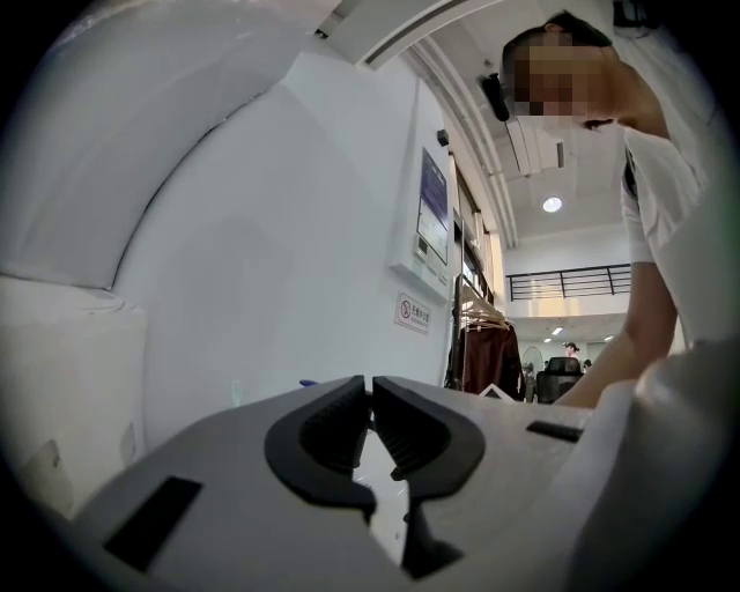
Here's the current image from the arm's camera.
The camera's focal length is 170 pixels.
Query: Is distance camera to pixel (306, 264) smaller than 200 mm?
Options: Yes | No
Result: No
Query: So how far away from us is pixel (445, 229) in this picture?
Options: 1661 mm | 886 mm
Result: 886 mm
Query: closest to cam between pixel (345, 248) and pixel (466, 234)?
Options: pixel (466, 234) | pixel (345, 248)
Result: pixel (345, 248)
